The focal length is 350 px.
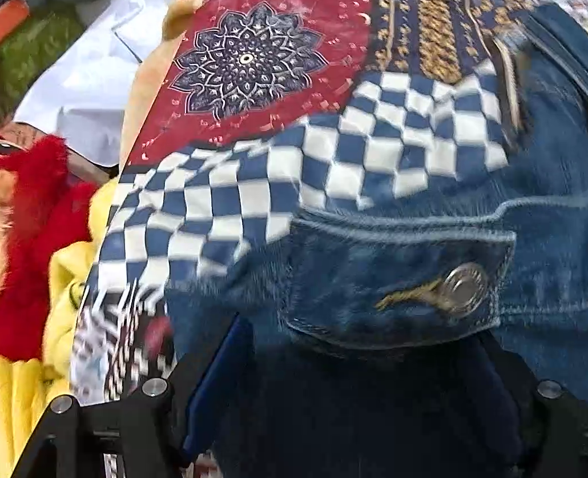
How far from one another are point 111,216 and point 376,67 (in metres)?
0.202

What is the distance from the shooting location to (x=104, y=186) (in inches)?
8.52

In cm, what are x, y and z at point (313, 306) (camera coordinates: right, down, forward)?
(0.5, 1.8, 9.2)

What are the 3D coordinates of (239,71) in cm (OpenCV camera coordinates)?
(-4.4, -12.4, 23.9)

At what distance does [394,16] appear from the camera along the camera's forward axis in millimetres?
235

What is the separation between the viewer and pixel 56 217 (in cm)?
27.3

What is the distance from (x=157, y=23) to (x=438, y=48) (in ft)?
1.535

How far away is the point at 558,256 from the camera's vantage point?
84 millimetres

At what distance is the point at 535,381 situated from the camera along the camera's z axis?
0.064 metres

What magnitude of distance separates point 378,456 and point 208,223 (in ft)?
0.371

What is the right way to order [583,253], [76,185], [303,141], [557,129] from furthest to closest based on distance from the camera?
[76,185]
[303,141]
[557,129]
[583,253]

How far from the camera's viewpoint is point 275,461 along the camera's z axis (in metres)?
0.096

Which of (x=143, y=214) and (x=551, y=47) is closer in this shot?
(x=551, y=47)

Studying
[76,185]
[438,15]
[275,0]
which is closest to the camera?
[438,15]

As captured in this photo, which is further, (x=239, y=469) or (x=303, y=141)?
(x=303, y=141)

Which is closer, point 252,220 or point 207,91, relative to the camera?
point 252,220

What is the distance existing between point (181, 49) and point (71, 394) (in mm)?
259

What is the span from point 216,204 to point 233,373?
81 mm

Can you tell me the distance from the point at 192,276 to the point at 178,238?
2.2 cm

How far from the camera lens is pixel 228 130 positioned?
0.677 ft

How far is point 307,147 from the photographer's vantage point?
0.493 ft

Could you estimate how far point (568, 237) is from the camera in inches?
3.31

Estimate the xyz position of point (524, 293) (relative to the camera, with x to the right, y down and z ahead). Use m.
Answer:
(0.067, 0.017, 0.086)
